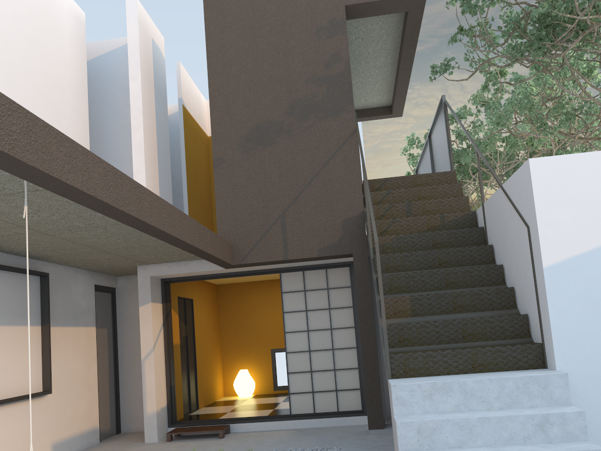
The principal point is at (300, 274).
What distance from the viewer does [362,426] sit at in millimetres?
6318

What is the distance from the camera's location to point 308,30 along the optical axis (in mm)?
6296

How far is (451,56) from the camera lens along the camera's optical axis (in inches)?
713

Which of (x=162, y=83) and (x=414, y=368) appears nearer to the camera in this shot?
(x=414, y=368)

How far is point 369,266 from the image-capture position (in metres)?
6.27

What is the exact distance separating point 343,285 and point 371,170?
1263 cm

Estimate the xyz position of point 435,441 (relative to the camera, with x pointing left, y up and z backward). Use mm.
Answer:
(-855, -1053, -3273)

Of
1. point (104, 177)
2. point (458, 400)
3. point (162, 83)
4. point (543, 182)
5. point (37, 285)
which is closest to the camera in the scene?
point (104, 177)

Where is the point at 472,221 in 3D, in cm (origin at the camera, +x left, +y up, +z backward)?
(-179, 55, -538)

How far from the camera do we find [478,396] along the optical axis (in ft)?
11.4

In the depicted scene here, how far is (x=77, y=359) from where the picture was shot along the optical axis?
20.4ft

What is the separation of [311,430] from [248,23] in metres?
5.05

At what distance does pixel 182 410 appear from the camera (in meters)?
7.24

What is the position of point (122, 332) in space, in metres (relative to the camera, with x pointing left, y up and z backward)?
(2.52, -0.82, -7.34)

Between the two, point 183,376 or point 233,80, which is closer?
point 233,80

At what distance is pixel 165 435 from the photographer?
6555 millimetres

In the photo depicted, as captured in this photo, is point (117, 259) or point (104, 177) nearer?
point (104, 177)

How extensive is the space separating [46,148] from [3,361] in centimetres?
321

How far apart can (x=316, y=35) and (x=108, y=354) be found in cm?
495

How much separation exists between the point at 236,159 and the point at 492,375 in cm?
397

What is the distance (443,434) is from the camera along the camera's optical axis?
3272 mm

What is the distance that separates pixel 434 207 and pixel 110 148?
4.84m

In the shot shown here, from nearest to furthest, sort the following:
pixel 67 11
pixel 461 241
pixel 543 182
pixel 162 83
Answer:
pixel 543 182 → pixel 461 241 → pixel 67 11 → pixel 162 83
